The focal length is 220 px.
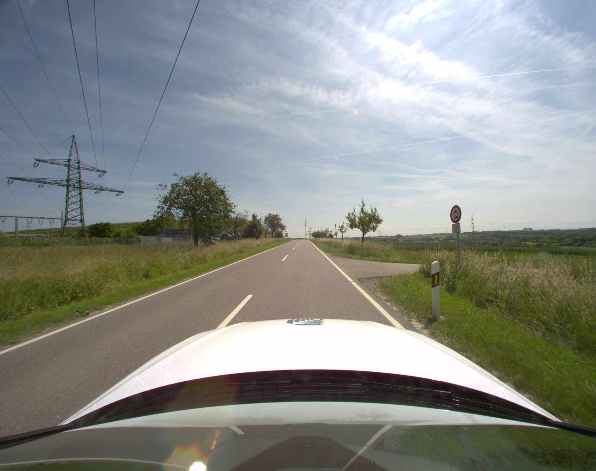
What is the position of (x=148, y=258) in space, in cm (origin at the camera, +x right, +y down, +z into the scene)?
(-671, 106, 974)

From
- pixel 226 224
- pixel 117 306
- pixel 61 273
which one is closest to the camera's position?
pixel 117 306

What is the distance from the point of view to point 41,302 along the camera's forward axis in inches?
221

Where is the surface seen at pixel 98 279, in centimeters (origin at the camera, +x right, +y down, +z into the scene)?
(-662, 145, 725)

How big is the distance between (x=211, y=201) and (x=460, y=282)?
15696mm

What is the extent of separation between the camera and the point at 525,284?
188 inches

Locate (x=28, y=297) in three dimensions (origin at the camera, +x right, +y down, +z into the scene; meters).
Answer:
(-6.85, 1.56, 5.58)

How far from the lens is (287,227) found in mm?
63965

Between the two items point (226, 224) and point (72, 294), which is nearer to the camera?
point (72, 294)

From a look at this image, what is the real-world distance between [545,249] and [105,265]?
53.0m

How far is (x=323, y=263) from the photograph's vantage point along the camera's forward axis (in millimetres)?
12359

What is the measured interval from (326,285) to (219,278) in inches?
173

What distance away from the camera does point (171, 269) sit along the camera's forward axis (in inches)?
434

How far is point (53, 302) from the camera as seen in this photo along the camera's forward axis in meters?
5.76

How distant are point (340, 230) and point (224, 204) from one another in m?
17.1

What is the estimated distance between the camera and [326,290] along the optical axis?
6.17 m

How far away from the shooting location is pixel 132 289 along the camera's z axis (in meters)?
6.84

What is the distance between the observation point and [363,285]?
683cm

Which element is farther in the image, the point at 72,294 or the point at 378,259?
the point at 378,259

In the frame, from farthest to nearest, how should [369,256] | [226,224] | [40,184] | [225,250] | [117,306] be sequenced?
[40,184]
[226,224]
[225,250]
[369,256]
[117,306]

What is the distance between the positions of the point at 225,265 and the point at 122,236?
55995mm

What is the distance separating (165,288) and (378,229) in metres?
18.5

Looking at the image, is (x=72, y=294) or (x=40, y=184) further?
(x=40, y=184)
